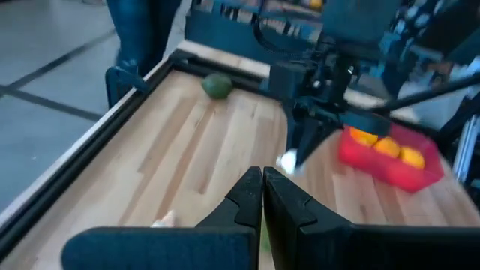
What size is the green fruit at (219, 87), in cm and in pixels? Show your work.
True size ≈ 6.2 cm
Edges: (207, 75), (227, 95)
Size in the image = √((227 − 207)² + (95 − 75)²) = 28 px
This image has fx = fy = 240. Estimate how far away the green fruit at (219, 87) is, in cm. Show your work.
Distance from the camera = focal length × true size / size in the image = 240 × 6.2 / 28 = 53.1 cm
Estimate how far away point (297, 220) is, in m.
0.061
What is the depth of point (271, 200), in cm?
8.2
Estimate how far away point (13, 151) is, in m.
1.294
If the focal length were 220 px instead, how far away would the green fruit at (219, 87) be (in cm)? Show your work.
Distance from the camera = focal length × true size / size in the image = 220 × 6.2 / 28 = 48.7 cm
